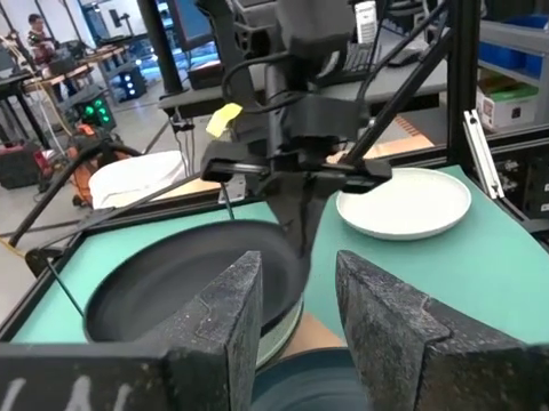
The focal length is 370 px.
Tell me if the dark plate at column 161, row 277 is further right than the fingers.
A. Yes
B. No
B
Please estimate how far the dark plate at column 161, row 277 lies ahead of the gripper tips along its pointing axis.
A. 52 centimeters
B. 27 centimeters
B
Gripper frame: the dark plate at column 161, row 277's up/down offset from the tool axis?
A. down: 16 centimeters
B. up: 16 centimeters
A
